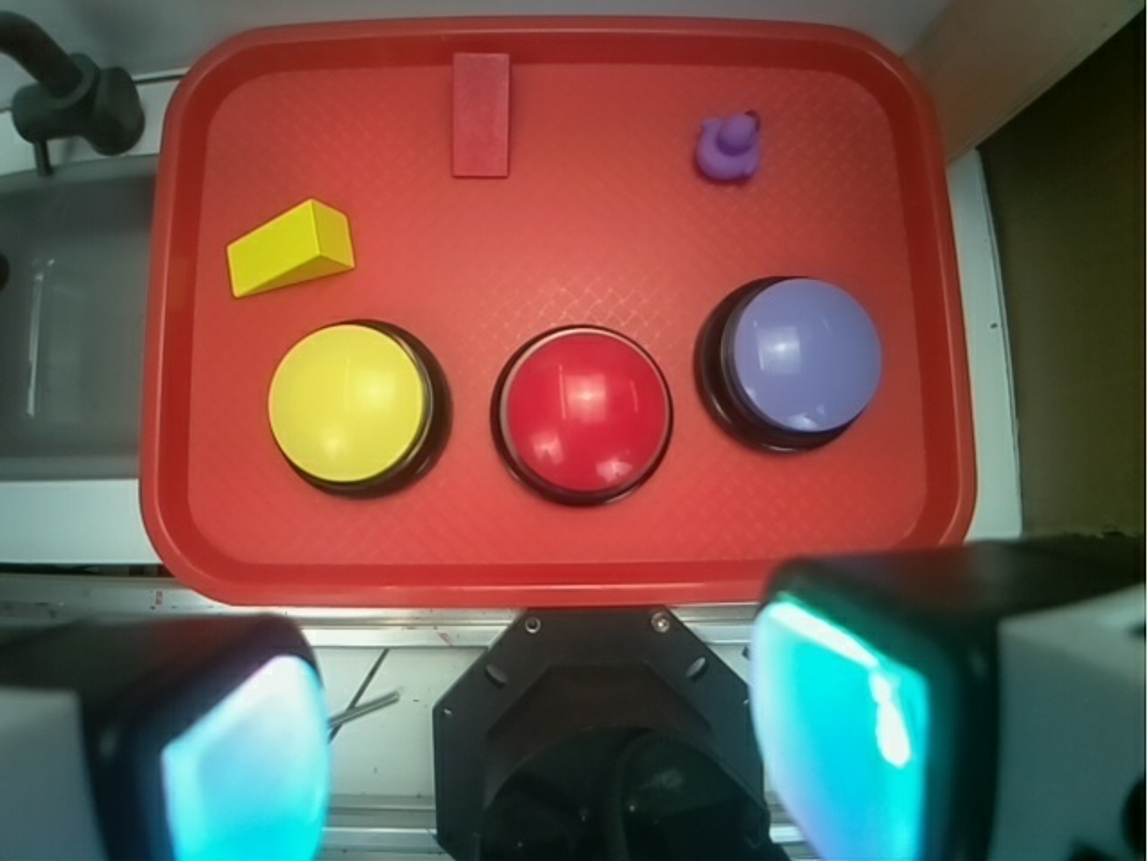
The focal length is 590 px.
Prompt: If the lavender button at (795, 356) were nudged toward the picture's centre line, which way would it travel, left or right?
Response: left

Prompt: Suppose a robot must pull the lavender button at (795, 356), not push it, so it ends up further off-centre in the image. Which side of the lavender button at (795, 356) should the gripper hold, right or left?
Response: right

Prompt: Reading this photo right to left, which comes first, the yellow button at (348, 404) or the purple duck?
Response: the purple duck

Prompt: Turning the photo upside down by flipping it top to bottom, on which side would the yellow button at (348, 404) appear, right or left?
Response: left

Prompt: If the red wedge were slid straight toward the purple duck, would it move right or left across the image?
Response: right

